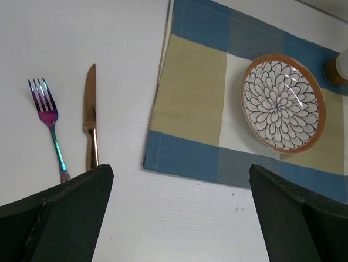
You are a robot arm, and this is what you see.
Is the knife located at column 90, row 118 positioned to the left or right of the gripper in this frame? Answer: left
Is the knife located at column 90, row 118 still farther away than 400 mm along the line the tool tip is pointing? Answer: no
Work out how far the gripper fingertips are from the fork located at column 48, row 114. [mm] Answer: 290 mm
